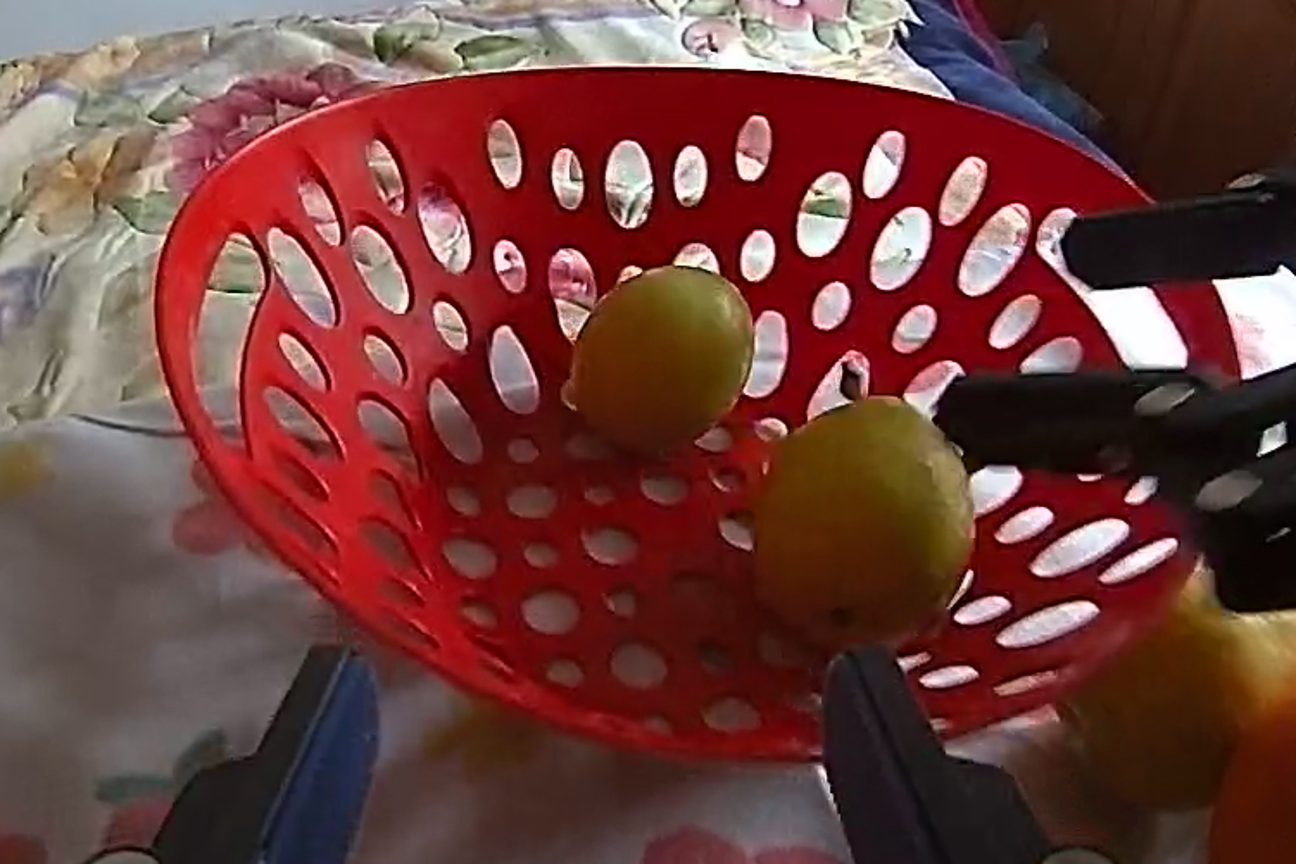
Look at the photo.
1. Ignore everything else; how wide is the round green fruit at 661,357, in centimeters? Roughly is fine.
Somewhere near 5 centimeters.
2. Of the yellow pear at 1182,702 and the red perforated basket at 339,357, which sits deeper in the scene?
The red perforated basket, by depth.
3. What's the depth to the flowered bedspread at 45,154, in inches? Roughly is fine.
36 inches.
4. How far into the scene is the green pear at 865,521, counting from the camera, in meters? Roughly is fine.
About 0.24 meters.
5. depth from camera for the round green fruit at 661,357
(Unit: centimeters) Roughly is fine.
29 centimeters from the camera.
